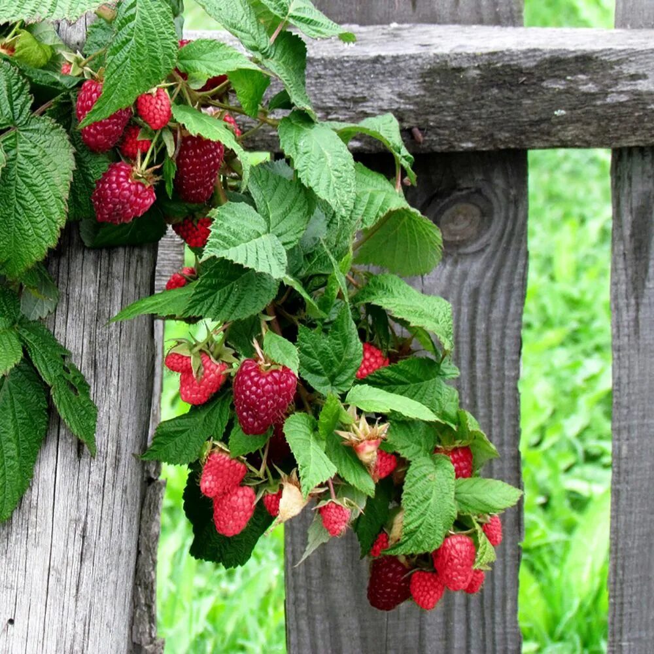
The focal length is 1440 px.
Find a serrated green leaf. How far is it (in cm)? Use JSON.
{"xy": [319, 159], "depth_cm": 48.3}
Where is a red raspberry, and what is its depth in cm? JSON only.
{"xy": [262, 395], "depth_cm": 46.3}
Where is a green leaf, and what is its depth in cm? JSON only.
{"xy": [61, 381], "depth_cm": 50.9}
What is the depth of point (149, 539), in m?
0.575
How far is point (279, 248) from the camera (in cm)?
46.8
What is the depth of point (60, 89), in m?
0.483
